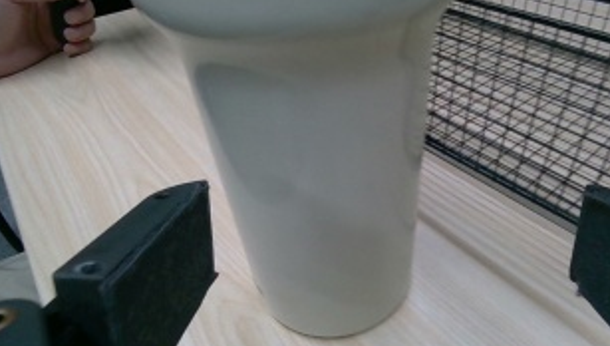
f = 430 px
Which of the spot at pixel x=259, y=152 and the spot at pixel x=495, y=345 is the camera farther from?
spot at pixel x=495, y=345
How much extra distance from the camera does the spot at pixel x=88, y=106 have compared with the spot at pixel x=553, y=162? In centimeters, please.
12.0
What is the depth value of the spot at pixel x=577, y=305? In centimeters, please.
18.7
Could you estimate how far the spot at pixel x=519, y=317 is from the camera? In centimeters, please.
18.6
